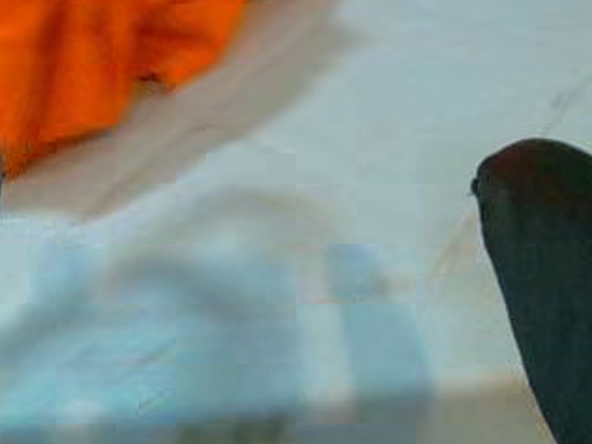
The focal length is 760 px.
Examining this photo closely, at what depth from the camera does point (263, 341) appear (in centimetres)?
20.5

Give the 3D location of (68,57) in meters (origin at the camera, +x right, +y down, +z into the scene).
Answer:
(-0.073, -0.053, 0.235)

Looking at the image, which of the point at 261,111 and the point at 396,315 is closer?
the point at 396,315

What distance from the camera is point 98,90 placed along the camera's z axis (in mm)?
244

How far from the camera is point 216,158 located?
0.266 m

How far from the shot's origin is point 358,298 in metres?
0.213

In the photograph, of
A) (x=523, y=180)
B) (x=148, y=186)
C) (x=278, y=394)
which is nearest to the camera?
(x=523, y=180)

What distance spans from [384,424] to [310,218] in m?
0.068

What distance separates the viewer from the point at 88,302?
221mm

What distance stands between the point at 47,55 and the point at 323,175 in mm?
97

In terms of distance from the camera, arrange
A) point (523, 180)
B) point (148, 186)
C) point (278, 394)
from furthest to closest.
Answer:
1. point (148, 186)
2. point (278, 394)
3. point (523, 180)

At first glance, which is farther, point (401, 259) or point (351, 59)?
point (351, 59)

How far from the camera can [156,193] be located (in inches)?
10.06

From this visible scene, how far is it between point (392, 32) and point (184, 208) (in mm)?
129

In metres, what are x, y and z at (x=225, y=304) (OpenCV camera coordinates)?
(-0.020, 0.023, 0.216)

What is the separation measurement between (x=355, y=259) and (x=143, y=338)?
6.3cm

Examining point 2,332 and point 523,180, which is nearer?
point 523,180

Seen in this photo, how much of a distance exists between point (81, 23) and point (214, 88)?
0.077 meters

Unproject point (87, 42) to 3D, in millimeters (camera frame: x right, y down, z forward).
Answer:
(-67, -58, 237)

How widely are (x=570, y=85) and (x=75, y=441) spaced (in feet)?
0.650

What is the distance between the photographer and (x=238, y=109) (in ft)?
0.949

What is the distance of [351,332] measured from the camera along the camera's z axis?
0.672 ft

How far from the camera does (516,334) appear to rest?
103 millimetres
